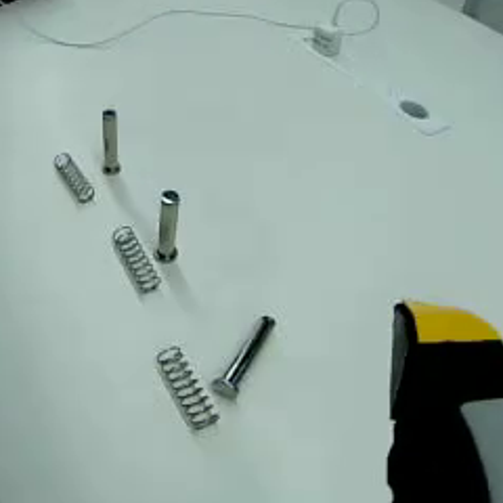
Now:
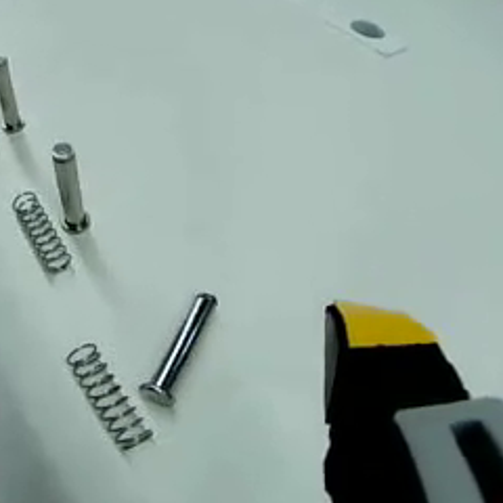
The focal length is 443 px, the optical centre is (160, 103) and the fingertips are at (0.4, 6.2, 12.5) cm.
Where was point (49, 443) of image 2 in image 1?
[136, 424]
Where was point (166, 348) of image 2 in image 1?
[234, 354]
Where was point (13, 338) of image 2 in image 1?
[108, 341]
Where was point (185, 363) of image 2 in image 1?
[248, 366]
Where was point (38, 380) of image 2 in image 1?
[130, 373]
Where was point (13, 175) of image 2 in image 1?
[112, 210]
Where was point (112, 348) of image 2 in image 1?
[191, 352]
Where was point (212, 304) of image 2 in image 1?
[272, 324]
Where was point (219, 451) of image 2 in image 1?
[275, 441]
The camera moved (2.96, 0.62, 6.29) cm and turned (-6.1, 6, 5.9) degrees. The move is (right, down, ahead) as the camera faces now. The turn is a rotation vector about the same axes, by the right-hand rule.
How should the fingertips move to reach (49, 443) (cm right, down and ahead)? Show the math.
Same point in image 1: (136, 424)
Lens distortion: too large to triangulate
Estimated depth ~ 14.3 cm
Right of the camera ~ -4.7 cm
Down from the camera ~ 14.5 cm
Offset = (right, down, depth) - fingertips = (-4.7, 14.5, 14.3) - (0.4, 6.2, 12.5) = (-5.1, 8.3, 1.8) cm
Between the fingers? no
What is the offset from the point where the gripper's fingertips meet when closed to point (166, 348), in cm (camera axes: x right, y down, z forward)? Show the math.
Same point in image 1: (234, 354)
Lens distortion: too large to triangulate
Estimated depth ~ 18.4 cm
Right of the camera ~ 0.3 cm
Down from the camera ~ 11.5 cm
Offset = (right, down, depth) - fingertips = (0.3, 11.5, 18.4) - (0.4, 6.2, 12.5) = (-0.1, 5.3, 5.9) cm
Between the fingers? no
